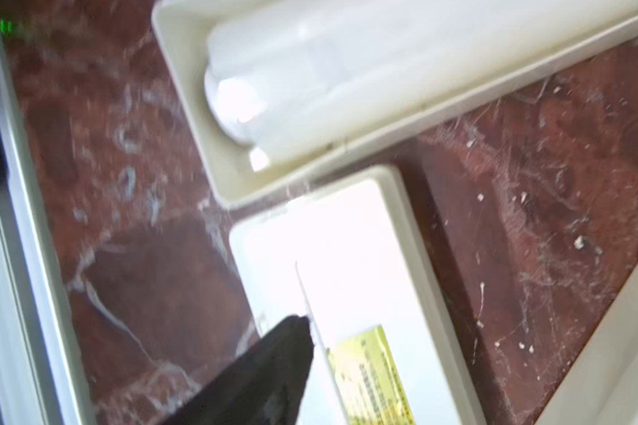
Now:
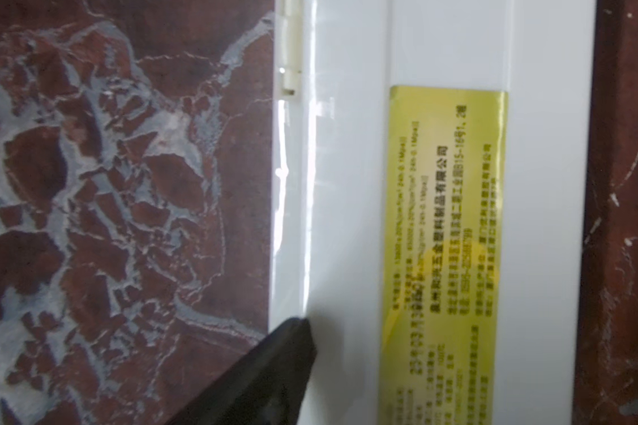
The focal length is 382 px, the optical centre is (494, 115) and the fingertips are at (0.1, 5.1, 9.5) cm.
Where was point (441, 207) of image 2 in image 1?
[372, 394]
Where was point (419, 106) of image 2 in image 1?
[342, 352]
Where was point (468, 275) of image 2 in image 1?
[398, 422]
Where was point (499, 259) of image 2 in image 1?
[409, 407]
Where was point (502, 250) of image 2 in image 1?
[410, 402]
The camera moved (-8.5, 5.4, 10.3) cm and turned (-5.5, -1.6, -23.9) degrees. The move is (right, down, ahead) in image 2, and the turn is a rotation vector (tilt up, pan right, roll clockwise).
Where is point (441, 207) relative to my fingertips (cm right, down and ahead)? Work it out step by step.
In image 1: (372, 394)
Lens distortion: small, but non-square pixels can throw off triangulation
Estimated depth ≈ 9.7 cm
Right of the camera = (x − centre x) × depth ÷ focal length = (441 − 494) × 9.7 ÷ 382 = -1.3 cm
Down from the camera = (y − centre y) × depth ÷ focal length = (207 − 115) × 9.7 ÷ 382 = 2.3 cm
Offset = (right, down, depth) − fingertips = (-1.3, 2.3, 9.7) − (0.1, 5.1, 9.5) = (-1.4, -2.8, 0.2) cm
Is that point where the fingertips would close? no
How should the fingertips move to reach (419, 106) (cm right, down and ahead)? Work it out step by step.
In image 1: (342, 352)
Lens distortion: small
Without the rotation = (342, 352) rotated by (5.5, 1.6, 23.9) degrees = (290, 229)
Parallax in x = 290 − 419 = -129 px
Pixels from centre = 290 − 494 = -204 px
Depth = (focal length × move right − pixels from centre × move ahead) ÷ parallax = (382 × (-8.5) − (-204) × 10.3) ÷ (-129) = (-3247 − (-2101.2)) ÷ (-129) = -1145.8 ÷ (-129) = 8.9 cm
Right of the camera = (x − centre x) × depth ÷ focal length = (419 − 494) × 8.9 ÷ 382 = -1.7 cm
Down from the camera = (y − centre y) × depth ÷ focal length = (106 − 115) × 8.9 ÷ 382 = -0.2 cm
Offset = (right, down, depth) − fingertips = (-1.7, -0.2, 8.9) − (0.1, 5.1, 9.5) = (-1.8, -5.3, -0.6) cm
Is that point where the fingertips would close? no
